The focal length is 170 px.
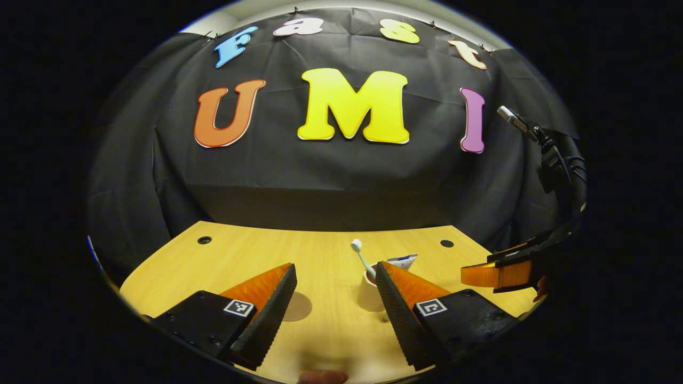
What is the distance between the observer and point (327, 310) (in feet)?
0.779

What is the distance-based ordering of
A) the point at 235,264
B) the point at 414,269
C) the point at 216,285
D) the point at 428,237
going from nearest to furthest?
the point at 216,285 < the point at 235,264 < the point at 414,269 < the point at 428,237

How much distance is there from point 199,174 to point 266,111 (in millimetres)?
349

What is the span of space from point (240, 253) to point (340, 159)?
0.422 m

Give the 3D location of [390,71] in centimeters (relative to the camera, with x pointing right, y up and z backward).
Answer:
(17.4, 48.4, -41.8)

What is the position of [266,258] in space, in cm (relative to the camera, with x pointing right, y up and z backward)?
(-18.8, -18.4, -37.2)

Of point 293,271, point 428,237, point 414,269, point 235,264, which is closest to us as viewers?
point 293,271

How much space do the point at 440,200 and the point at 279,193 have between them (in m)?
0.563

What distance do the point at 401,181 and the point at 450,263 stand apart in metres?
0.326

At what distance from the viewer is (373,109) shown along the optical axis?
0.461 meters

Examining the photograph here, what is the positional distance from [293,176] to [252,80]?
1.519 feet

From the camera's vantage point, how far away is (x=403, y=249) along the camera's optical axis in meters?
0.458

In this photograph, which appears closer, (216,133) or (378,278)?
(378,278)

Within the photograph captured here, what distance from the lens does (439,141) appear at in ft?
1.591

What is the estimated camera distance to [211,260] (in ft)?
1.011

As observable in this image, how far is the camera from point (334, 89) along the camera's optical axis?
1.458 ft

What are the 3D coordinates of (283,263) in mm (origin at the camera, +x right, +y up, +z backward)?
(-140, -191, -362)

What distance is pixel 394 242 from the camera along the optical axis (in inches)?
19.50

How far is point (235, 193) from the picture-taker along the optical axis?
48.2cm

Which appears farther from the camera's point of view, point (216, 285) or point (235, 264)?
point (235, 264)

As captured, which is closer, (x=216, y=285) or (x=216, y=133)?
(x=216, y=285)

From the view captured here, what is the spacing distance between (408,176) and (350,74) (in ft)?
1.437

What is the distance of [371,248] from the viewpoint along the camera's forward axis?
45.9 cm
